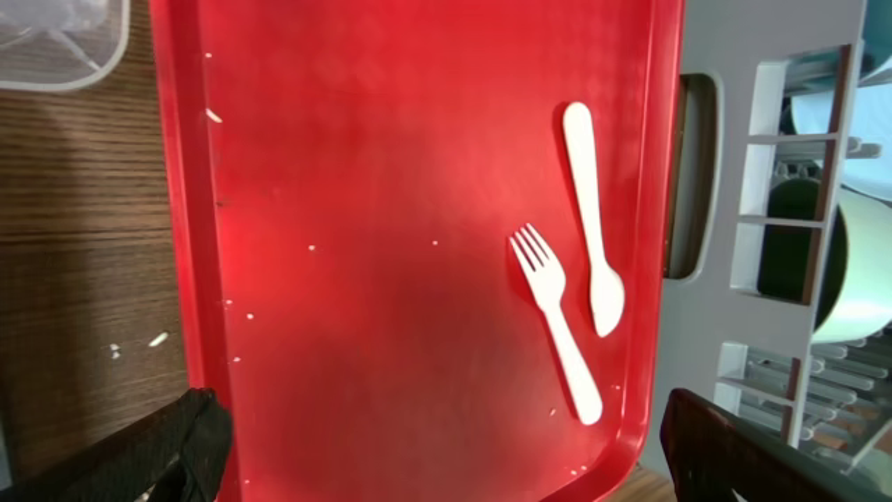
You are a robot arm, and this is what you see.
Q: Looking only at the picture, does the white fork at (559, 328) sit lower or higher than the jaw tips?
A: higher
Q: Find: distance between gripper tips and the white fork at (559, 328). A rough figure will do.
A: about 20 centimetres
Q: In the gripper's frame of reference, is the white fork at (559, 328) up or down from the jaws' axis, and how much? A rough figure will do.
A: down by 9 centimetres
